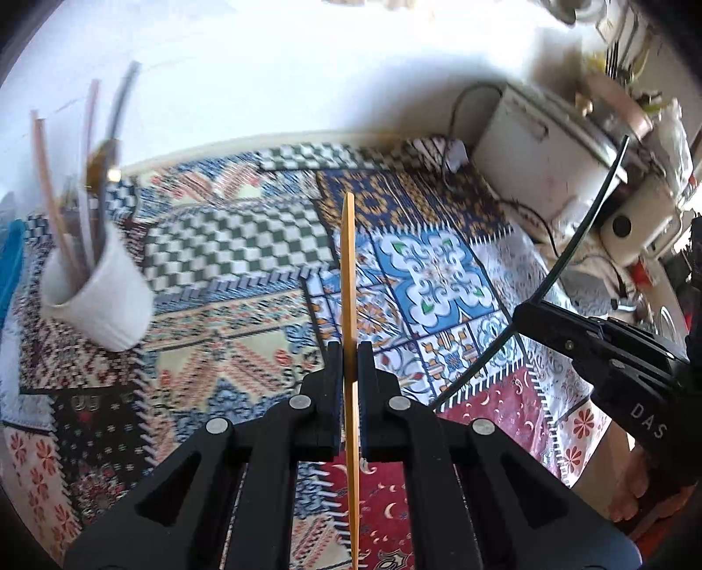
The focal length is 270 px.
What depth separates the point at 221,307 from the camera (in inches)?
8.83

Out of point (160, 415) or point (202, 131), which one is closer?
point (160, 415)

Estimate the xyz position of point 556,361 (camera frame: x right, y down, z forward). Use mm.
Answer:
(258, 99, 256)

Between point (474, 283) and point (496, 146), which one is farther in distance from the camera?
point (496, 146)

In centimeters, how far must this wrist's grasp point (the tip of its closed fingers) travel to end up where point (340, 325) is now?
11.0

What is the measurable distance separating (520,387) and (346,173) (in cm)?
35.2

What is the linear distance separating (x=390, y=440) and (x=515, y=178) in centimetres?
39.7

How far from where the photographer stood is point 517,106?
10.45 inches

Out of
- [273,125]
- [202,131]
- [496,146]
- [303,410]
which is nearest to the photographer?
[303,410]

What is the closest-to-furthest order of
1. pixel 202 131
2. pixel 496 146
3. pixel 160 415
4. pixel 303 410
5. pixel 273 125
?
pixel 303 410
pixel 160 415
pixel 202 131
pixel 273 125
pixel 496 146

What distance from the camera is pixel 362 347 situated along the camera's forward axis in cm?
11.9

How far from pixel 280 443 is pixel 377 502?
0.171 metres

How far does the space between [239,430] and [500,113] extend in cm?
47.2

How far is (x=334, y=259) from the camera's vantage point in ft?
0.912

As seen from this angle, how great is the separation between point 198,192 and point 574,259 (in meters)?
0.604

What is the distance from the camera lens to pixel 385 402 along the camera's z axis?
81 mm

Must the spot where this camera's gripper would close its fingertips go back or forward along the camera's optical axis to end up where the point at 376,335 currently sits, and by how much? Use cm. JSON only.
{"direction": "forward", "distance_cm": 11.3}

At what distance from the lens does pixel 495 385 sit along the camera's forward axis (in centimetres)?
23.6

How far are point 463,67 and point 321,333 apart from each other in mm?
437

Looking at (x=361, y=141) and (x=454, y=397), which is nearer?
(x=454, y=397)

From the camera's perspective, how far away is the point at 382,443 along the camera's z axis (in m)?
0.067

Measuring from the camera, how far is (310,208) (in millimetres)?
308

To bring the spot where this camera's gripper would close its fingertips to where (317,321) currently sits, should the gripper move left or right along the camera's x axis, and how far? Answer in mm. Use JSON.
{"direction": "left", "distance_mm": 30}

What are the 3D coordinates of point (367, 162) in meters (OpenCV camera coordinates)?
(0.025, -0.185, 0.384)

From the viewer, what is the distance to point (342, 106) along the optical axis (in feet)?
1.042

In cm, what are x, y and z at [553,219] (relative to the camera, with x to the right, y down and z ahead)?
(30.2, -9.4, 31.2)

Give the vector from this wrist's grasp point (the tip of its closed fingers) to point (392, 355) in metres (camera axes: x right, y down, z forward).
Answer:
(0.037, 0.030, 0.105)
